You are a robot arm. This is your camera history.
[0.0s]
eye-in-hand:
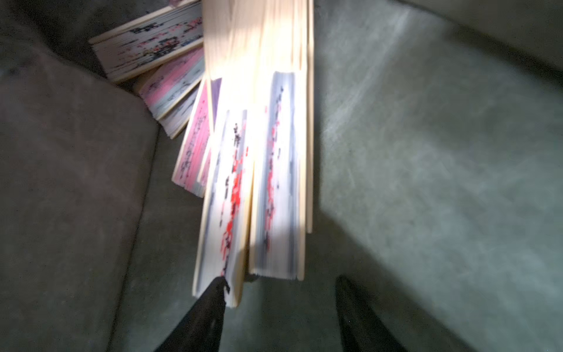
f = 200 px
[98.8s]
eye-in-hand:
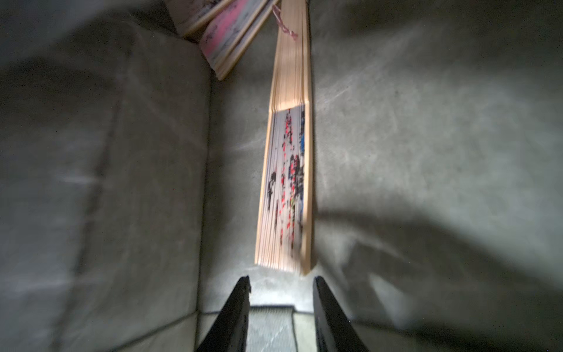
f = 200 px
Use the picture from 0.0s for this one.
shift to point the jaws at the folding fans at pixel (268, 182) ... 0.7 centimeters left, 3.8 centimeters up
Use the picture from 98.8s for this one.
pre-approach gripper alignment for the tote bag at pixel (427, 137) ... 7.1 centimeters right, 6.0 centimeters up
